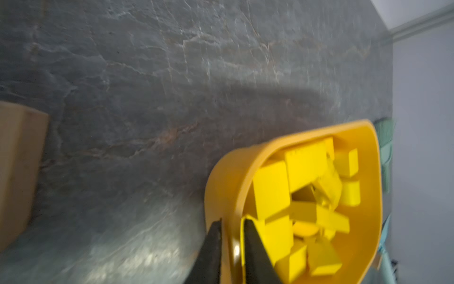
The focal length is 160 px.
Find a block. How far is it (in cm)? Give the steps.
Location: (308, 212)
Edge pixels: (317, 226), (322, 207)
Apparent span = √((322 - 317)² + (226 - 207)²) = 20 px
Actual span ≈ 1.8 cm
Depth = focal length · actual span / apparent span = 160 · 1.8 / 20 = 14.4 cm
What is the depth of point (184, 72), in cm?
13.4
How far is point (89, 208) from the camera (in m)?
0.101
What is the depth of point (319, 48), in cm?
25.6
